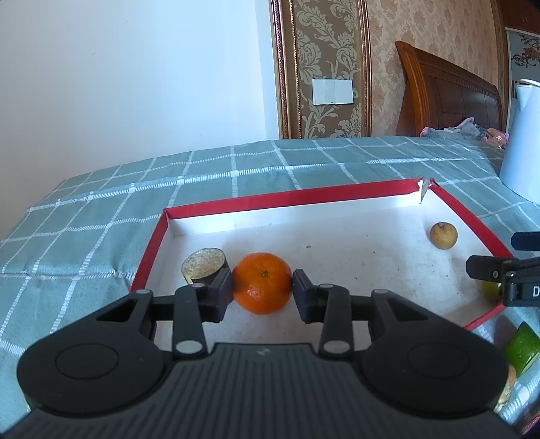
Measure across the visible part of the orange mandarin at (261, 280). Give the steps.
Actual span ≈ 3.9 cm
Opposite edges: (260, 252), (263, 314)
Apparent span = sqrt((263 - 260)^2 + (314 - 252)^2) = 62 px
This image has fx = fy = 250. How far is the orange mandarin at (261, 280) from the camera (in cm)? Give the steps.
Distance from the camera = focal length * actual span / apparent span = 250 * 3.9 / 62 = 15.7 cm
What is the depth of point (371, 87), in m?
0.812
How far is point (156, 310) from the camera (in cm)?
8.9
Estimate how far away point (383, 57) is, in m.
0.826
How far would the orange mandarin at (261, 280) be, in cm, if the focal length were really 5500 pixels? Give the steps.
Distance from the camera = focal length * actual span / apparent span = 5500 * 3.9 / 62 = 346.0 cm
